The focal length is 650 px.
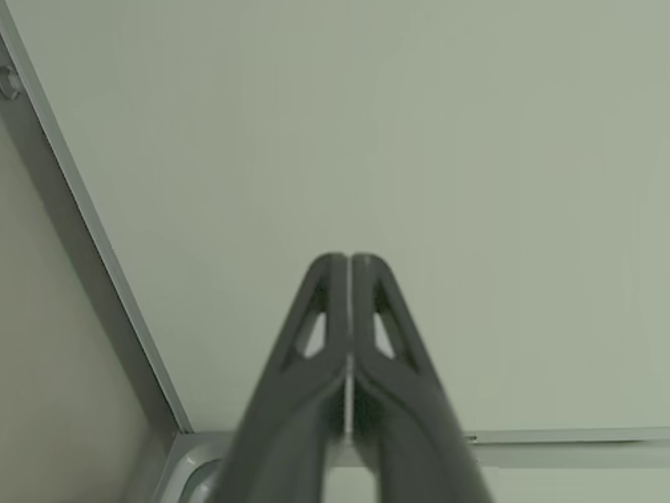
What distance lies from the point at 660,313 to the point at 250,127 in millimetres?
505

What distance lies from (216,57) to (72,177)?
236 millimetres

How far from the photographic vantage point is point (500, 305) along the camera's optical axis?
763 millimetres

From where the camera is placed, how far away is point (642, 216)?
67.0cm

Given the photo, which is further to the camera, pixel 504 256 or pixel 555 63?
pixel 504 256

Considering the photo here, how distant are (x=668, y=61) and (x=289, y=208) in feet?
1.31

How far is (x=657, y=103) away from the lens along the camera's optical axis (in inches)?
23.59

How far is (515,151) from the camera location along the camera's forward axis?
0.65 m

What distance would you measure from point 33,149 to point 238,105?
29.5 cm

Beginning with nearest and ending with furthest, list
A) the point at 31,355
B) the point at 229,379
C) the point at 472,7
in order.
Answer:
the point at 472,7, the point at 31,355, the point at 229,379

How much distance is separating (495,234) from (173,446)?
0.60 meters

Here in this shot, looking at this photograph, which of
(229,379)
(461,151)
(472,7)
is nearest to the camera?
(472,7)

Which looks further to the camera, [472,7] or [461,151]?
[461,151]

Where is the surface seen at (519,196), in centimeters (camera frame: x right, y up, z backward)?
(19.5, 5.9, -67.8)

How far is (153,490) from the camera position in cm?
99.3

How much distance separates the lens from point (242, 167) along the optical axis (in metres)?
0.70

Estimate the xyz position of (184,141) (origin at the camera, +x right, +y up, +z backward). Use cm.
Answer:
(-16.1, 12.0, -69.1)

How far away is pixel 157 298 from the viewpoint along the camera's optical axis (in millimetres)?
823

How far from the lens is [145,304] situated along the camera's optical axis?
0.83m

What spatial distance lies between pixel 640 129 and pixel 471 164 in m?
0.16

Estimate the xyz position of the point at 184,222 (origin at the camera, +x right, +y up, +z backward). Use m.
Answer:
(-0.175, 0.035, -0.750)

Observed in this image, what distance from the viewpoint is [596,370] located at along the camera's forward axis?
0.80 meters

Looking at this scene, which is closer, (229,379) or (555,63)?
(555,63)
